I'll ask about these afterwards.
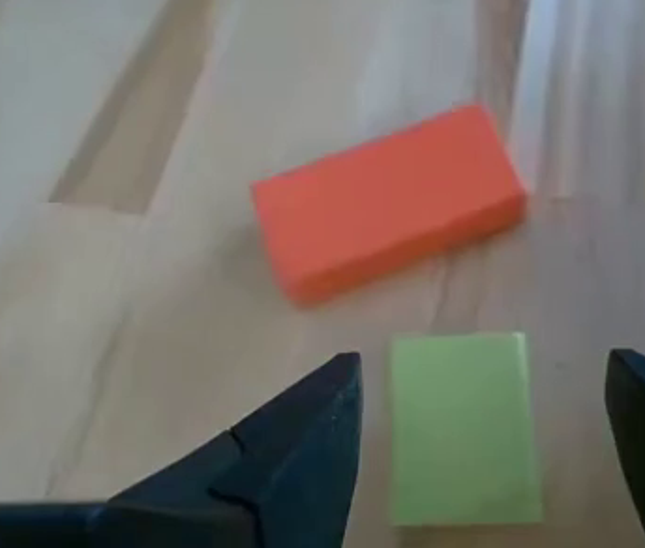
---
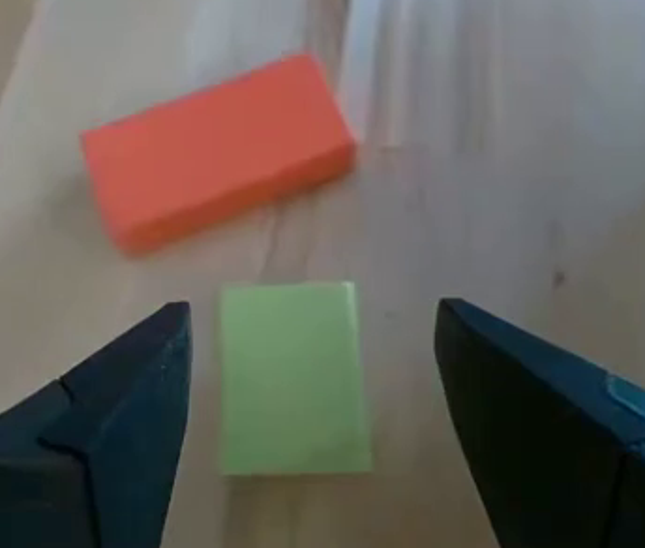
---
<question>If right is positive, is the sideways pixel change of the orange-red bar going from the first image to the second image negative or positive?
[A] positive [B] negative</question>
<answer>B</answer>
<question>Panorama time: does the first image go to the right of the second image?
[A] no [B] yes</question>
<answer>A</answer>
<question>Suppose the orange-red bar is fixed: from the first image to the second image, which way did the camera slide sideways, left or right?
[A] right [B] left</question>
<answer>A</answer>
